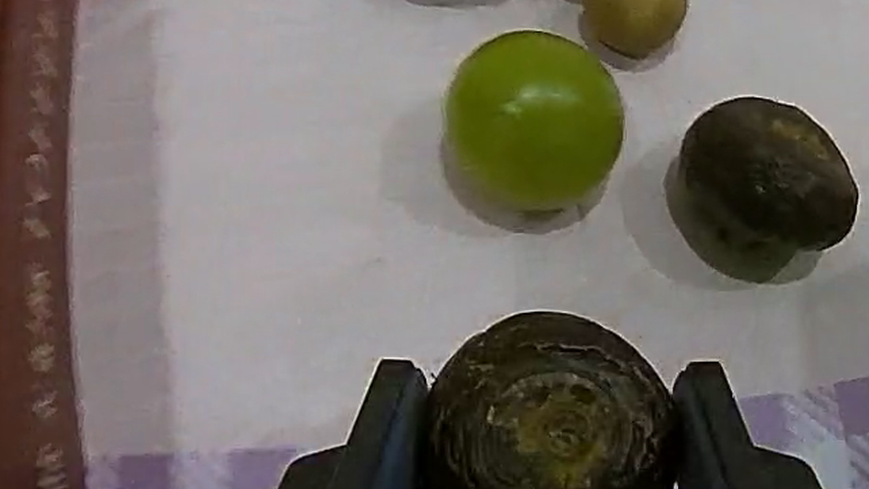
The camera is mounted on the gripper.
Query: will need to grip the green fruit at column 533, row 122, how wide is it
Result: approx. 3.7 cm
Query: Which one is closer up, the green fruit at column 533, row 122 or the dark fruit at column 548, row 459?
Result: the dark fruit
